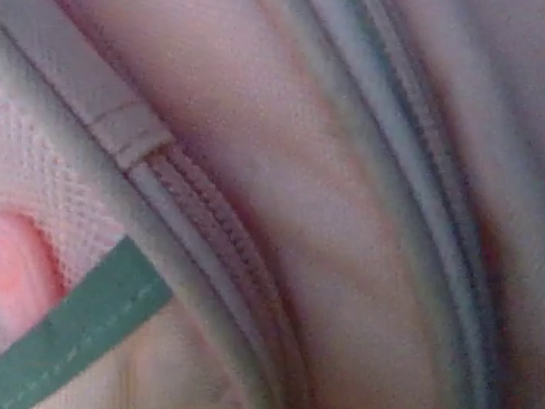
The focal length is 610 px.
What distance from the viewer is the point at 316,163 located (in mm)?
86

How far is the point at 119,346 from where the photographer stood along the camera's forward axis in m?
0.09

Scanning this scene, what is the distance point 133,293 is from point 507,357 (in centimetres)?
5.5

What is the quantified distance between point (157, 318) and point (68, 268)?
0.056 feet

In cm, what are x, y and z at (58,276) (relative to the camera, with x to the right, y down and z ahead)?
(-3.4, 1.1, 9.2)

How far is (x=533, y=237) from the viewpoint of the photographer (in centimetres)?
8.9

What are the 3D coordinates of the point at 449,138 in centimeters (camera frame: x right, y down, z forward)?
(2.5, -0.9, 8.9)

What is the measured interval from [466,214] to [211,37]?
0.04 metres

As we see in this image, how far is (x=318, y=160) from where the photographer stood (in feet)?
0.28

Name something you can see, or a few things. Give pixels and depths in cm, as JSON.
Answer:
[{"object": "green ribbon", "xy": [25, 392], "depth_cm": 9.5}]

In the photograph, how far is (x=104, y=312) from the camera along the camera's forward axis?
87mm

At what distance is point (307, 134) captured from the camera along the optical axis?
0.278 feet

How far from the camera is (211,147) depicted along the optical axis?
9.0 centimetres

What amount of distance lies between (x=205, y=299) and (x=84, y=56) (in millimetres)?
38

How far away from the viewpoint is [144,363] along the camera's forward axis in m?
0.09
